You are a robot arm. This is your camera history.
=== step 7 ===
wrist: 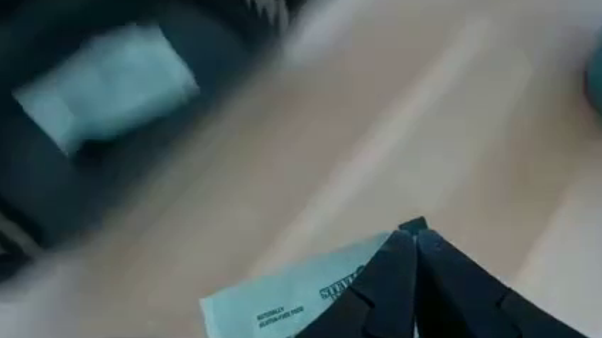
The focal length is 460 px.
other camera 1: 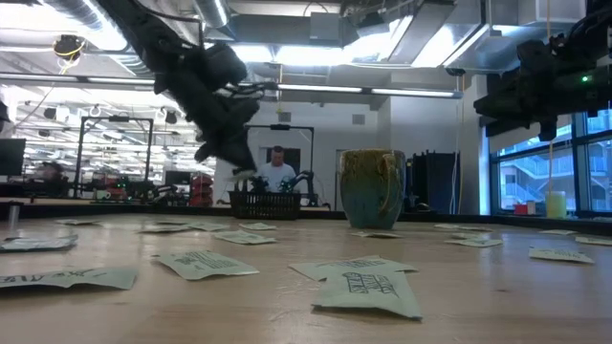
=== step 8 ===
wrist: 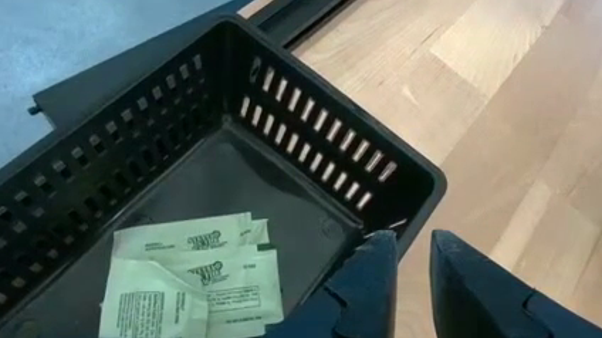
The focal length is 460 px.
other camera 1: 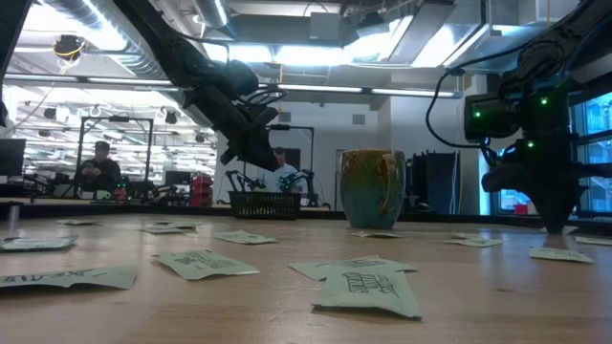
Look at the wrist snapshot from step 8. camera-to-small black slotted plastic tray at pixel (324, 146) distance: 19.8 centimeters.
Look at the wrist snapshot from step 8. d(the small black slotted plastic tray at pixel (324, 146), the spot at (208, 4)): 124.8 centimeters.
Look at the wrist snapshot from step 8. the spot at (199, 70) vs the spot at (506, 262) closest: The spot at (199, 70).
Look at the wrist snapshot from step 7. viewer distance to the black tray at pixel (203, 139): 20.5 centimeters.
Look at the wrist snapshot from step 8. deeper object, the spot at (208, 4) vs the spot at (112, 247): The spot at (208, 4).
